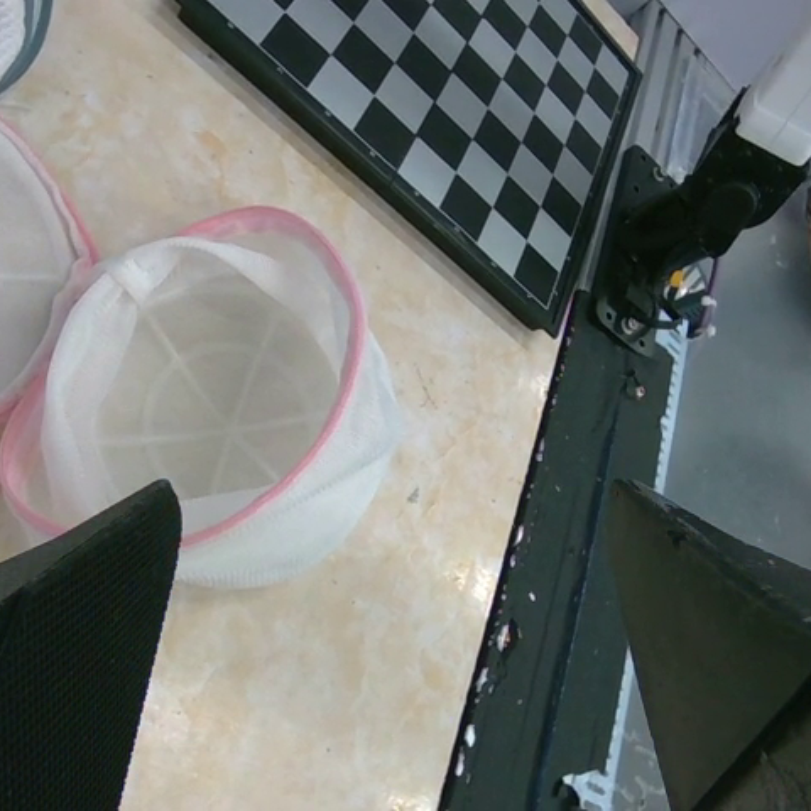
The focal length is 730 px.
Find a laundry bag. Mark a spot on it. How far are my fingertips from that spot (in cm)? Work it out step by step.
Where the fingertips would meet: pixel (393, 500), depth ≈ 14.9 cm
Laundry bag: pixel (215, 387), depth ≈ 37.5 cm
Ahead = object depth − fingertip depth = 37.5 − 14.9 = 22.6 cm
Right of the fingertips ≈ -9.1 cm
Down from the fingertips ≈ -2.8 cm
Straight-line distance = √(ahead² + right² + down²) = √(22.6² + (-9.1)² + (-2.8)²) = 24.5 cm
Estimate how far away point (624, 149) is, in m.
0.653
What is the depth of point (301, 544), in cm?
34.0
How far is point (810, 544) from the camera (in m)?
0.678
